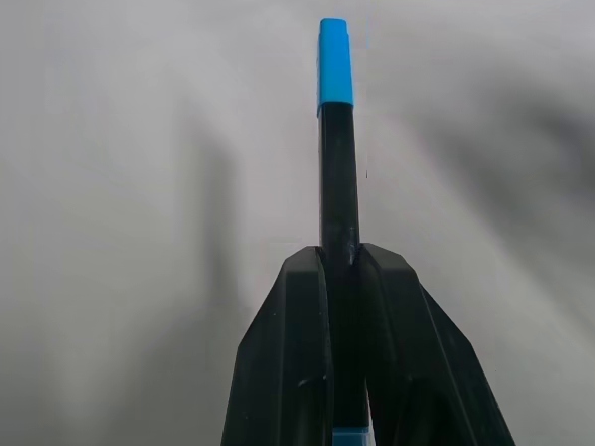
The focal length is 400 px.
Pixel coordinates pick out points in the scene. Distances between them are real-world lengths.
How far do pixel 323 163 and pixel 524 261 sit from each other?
10.9 cm

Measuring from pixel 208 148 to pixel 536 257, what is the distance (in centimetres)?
14.8

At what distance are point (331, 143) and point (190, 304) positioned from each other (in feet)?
0.255

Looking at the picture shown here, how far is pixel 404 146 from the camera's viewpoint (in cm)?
18.9

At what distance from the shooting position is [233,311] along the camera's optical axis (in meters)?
0.142

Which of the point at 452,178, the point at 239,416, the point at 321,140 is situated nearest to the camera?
the point at 239,416

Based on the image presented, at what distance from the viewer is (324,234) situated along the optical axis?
0.093 m

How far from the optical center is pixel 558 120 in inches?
8.16

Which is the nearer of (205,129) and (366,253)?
(366,253)

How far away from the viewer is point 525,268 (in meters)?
0.159

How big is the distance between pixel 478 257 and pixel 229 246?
0.101 meters

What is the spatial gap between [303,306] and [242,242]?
0.092 meters

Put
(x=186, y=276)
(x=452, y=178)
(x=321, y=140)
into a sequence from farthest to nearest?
1. (x=452, y=178)
2. (x=186, y=276)
3. (x=321, y=140)

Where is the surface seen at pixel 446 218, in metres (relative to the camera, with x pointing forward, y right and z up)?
(0.170, 0.064, 0.002)

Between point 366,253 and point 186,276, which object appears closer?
point 366,253

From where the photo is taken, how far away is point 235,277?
0.489 ft

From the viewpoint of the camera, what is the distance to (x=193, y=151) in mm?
178

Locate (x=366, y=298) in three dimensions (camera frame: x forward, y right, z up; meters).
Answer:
(0.078, 0.014, -0.015)

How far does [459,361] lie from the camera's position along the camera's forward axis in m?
0.061

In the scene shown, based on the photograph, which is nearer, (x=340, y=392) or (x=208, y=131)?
(x=340, y=392)

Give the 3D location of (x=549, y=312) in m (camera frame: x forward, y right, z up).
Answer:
(0.150, 0.097, -0.035)

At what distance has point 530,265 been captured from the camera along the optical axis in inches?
6.32
